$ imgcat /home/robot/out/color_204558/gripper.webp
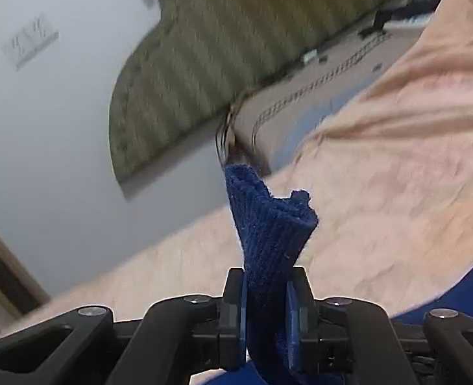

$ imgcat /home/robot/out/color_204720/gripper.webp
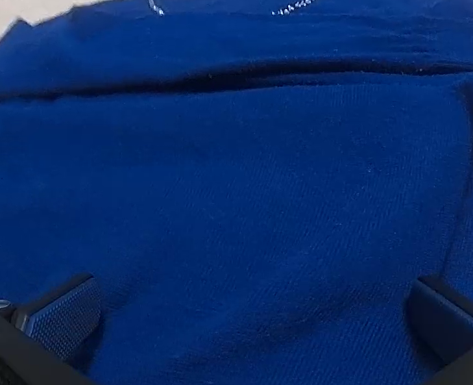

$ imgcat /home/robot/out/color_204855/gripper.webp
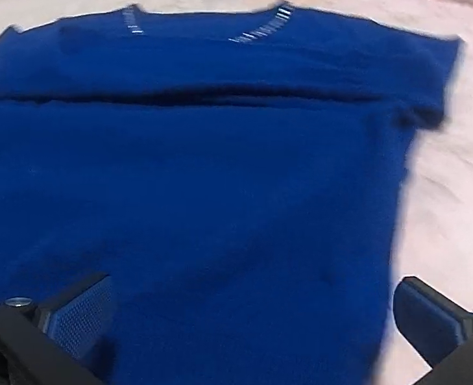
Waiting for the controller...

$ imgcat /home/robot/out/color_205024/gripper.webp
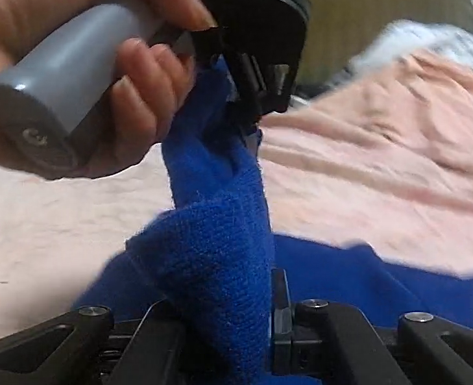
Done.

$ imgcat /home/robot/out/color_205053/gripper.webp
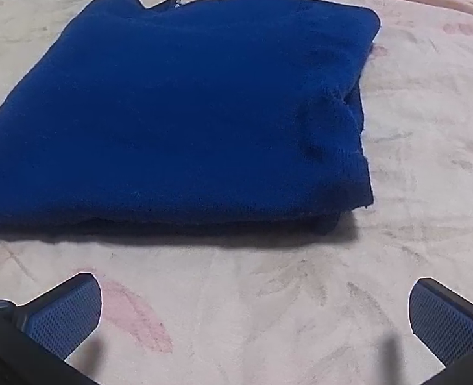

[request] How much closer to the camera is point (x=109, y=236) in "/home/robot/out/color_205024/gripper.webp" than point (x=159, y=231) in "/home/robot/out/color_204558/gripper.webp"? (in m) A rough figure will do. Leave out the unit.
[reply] 1.1
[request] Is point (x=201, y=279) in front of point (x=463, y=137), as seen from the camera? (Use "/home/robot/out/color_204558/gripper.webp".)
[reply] no
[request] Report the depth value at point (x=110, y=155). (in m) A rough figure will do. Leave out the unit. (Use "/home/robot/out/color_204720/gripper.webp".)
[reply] 0.2
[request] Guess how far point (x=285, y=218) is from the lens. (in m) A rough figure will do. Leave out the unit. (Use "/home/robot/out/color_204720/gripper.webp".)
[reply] 0.2
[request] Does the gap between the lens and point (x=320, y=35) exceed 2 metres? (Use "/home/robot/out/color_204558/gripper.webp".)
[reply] no
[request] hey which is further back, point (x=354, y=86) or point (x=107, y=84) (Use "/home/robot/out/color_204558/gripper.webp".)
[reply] point (x=107, y=84)
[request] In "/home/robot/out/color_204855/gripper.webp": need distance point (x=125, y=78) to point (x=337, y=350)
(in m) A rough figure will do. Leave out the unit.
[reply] 0.3
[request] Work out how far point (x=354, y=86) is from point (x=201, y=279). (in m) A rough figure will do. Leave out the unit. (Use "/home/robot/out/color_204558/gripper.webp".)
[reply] 0.6
